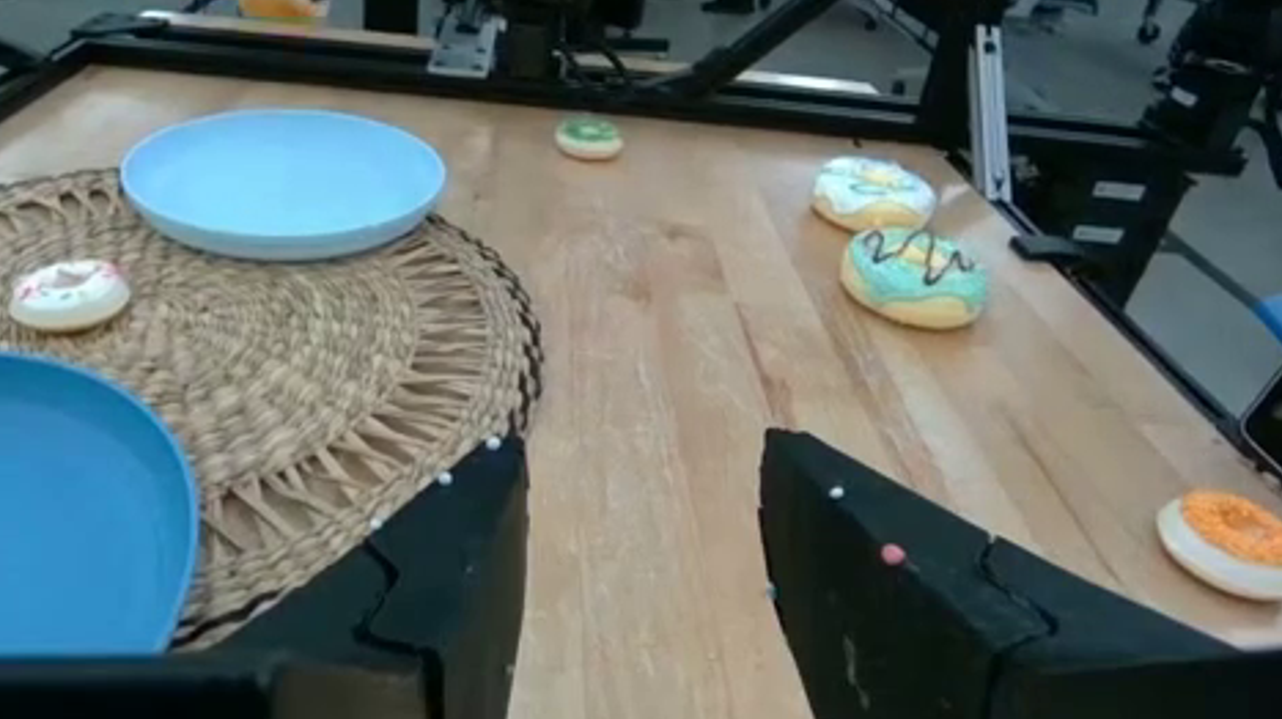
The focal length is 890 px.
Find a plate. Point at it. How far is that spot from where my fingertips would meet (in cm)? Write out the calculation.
Where the fingertips would meet: at (636, 455), depth: about 11.0 cm
Plate: at (256, 182), depth: about 53.9 cm
Forward = object depth - fingertip depth = 53.9 - 11.0 = 42.9 cm
Right of the fingertips: about -19.0 cm
Down from the fingertips: about -9.1 cm
Straight-line distance = sqrt(forward^2 + right^2 + down^2) = sqrt(42.9^2 + (-19.0)^2 + (-9.1)^2) = 47.8 cm
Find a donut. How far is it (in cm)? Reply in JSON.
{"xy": [1225, 536], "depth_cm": 34.1}
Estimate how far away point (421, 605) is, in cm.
6.5
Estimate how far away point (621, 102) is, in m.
0.746
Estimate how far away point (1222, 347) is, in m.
2.120
